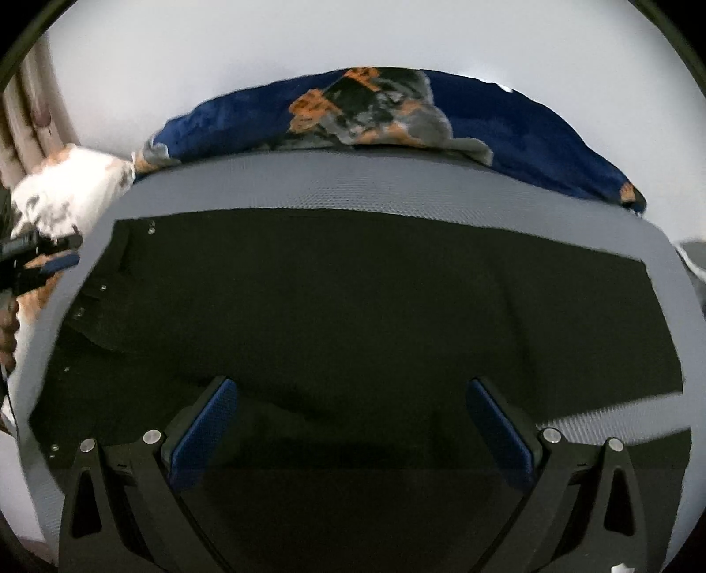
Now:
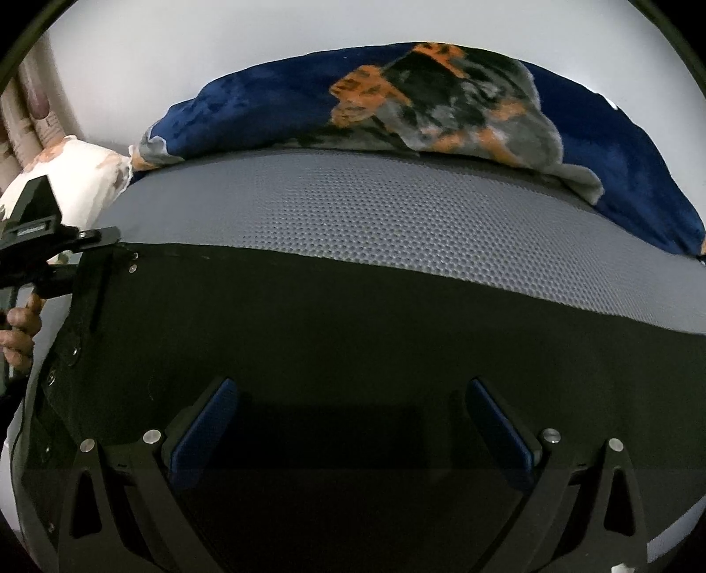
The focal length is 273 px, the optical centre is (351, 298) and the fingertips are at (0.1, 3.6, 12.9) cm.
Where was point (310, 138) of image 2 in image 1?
[276, 142]
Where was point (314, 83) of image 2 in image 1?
[278, 104]
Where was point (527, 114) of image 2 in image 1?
[422, 108]
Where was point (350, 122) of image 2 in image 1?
[303, 129]
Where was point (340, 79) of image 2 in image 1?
[295, 100]
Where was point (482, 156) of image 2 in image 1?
[392, 142]
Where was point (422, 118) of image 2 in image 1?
[350, 122]
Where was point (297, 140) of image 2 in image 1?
[268, 144]
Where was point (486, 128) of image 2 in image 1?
[393, 123]
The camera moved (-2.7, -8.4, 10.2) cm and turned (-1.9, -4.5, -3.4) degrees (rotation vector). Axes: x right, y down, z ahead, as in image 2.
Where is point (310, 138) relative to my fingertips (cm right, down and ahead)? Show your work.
In image 1: (276, 142)
Lens distortion: too large to triangulate
Estimated depth ≈ 25.4 cm
Right of the camera ≈ -4.4 cm
Down from the camera ≈ -17.2 cm
Offset = (right, down, depth) - fingertips = (-4.4, -17.2, 25.4) - (0.1, 3.6, 12.9) = (-4.5, -20.8, 12.5) cm
Would the fingertips close on that exact spot? no
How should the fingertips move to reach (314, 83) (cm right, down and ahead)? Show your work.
In image 1: (278, 104)
Lens distortion: too large to triangulate
Estimated depth ≈ 19.8 cm
Right of the camera ≈ -3.5 cm
Down from the camera ≈ -20.5 cm
Offset = (right, down, depth) - fingertips = (-3.5, -20.5, 19.8) - (0.1, 3.6, 12.9) = (-3.6, -24.1, 6.9) cm
Would the fingertips close on that exact spot? no
